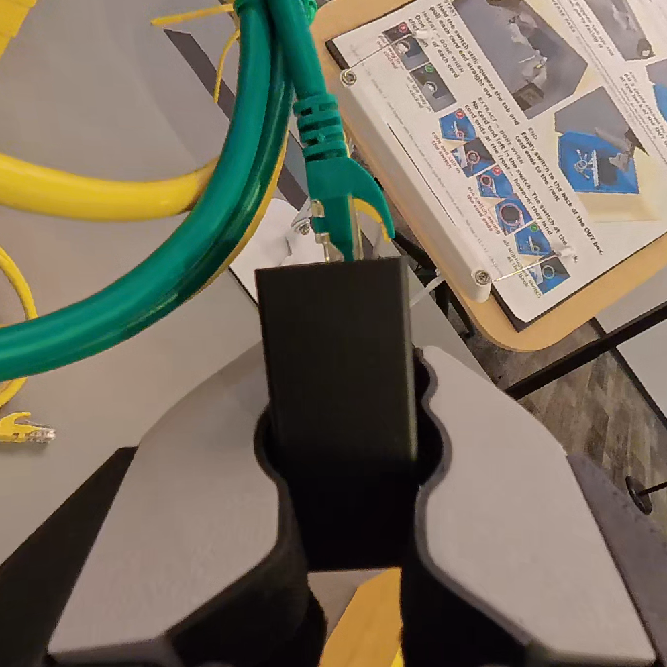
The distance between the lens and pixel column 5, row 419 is 29.5 cm.
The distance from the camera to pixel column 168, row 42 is 66.6 cm.
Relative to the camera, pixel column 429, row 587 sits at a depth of 6.7 cm.
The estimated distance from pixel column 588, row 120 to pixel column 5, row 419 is 49.9 cm.
